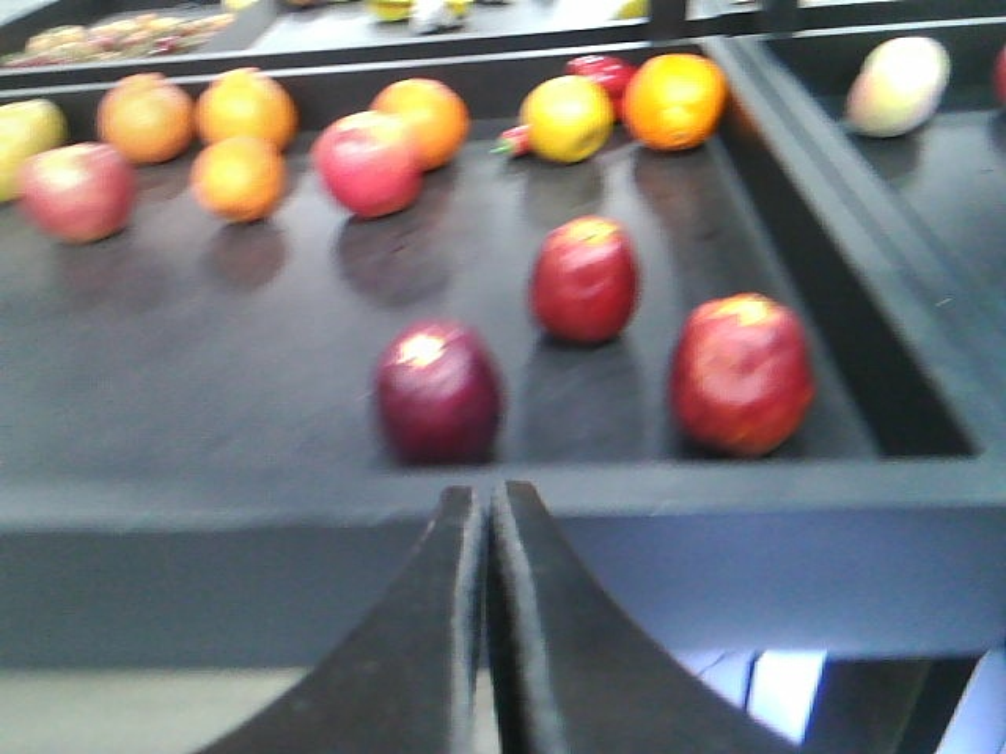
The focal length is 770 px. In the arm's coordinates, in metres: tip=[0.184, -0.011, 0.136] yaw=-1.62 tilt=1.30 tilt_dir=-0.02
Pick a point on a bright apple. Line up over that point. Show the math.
Bright apple: pixel (742, 376)
Where the gripper would land: below the picture
Gap right in the picture ≈ 0.123 m
Gap up in the picture ≈ 0.228 m
Picture right, in the arm's axes = (cos(yaw), sin(yaw)) = (cos(-1.62), sin(-1.62)) = (-0.049, -0.999)
Picture up, in the arm's axes = (-sin(yaw), cos(yaw)) = (0.999, -0.049)
Move = gap right × picture right + gap up × picture up = 0.123 × (-0.049, -0.999) + 0.228 × (0.999, -0.049) = (0.222, -0.134) m
Goal = tip + move = (0.184, -0.011) + (0.222, -0.134) = (0.406, -0.145) m
Length of the move = √(0.222² + (-0.134)²) = 0.259 m
Lined up before the move (within 0.02 m)? 0.259 ≥ 0.02, so no
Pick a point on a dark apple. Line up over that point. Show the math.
Dark apple: pixel (437, 395)
Where the gripper would land: below the picture
Gap right in the picture ≈ -0.034 m
Gap up in the picture ≈ 0.230 m
Picture right, in the arm's axes = (cos(yaw), sin(yaw)) = (cos(-1.62), sin(-1.62)) = (-0.049, -0.999)
Picture up, in the arm's axes = (-sin(yaw), cos(yaw)) = (0.999, -0.049)
Move = gap right × picture right + gap up × picture up = -0.034 × (-0.049, -0.999) + 0.230 × (0.999, -0.049) = (0.231, 0.023) m
Goal = tip + move = (0.184, -0.011) + (0.231, 0.023) = (0.415, 0.012) m
Length of the move = √(0.231² + 0.023²) = 0.232 m
Lined up before the move (within 0.02 m)? 0.232 ≥ 0.02, so no
